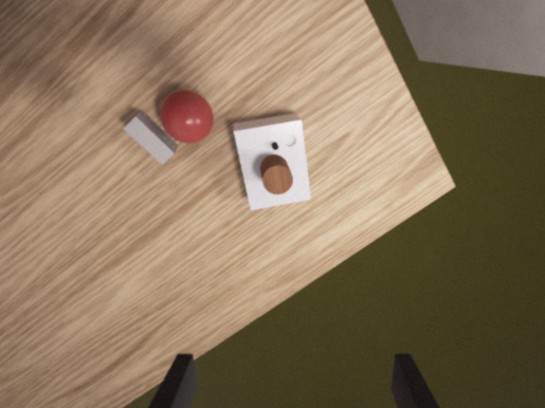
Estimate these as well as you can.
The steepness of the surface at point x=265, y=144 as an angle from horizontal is 0 degrees.
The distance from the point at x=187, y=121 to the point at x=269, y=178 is 12.0 cm.
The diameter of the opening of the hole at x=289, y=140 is 1.7 cm.
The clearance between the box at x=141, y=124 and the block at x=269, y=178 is 8.3 cm.
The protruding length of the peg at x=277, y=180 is 4.8 cm.
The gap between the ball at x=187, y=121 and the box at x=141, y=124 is 1.2 cm.
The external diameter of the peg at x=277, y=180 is 4.0 cm.
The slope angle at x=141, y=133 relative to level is 0 degrees.
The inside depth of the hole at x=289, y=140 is 0.6 cm.
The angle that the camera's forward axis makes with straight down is 25 degrees.
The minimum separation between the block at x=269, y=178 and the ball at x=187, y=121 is 2.7 cm.
